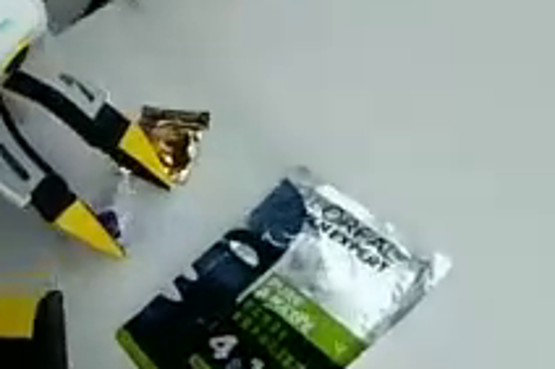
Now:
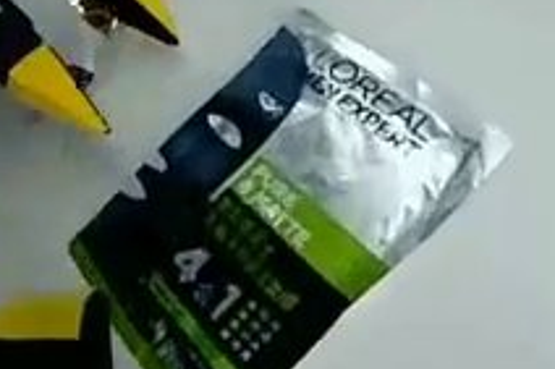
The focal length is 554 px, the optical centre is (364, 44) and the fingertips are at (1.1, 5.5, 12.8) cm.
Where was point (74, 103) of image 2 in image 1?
[101, 240]
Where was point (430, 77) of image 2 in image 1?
[395, 217]
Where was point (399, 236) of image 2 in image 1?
[375, 325]
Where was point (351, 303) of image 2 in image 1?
out of view
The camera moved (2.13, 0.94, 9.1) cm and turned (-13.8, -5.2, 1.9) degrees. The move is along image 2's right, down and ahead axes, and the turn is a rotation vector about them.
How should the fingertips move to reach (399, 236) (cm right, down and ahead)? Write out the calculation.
Same point in image 1: (375, 325)
Lens distortion: too large to triangulate
Depth ≈ 18.0 cm
Right of the camera ≈ 1.2 cm
Down from the camera ≈ 6.5 cm
From the fingertips = (right, down, depth) - fingertips = (1.2, 6.5, 18.0) - (1.1, 5.5, 12.8) = (0.1, 1.0, 5.2) cm
Between the fingers? no
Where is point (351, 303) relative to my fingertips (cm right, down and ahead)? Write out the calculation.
Same point in image 1: out of view, so can't triangulate
Depth ≈ 17.0 cm
Right of the camera ≈ -0.5 cm
Down from the camera ≈ 8.7 cm
From the fingertips = (right, down, depth) - fingertips = (-0.5, 8.7, 17.0) - (1.1, 5.5, 12.8) = (-1.6, 3.2, 4.2) cm
Between the fingers? no
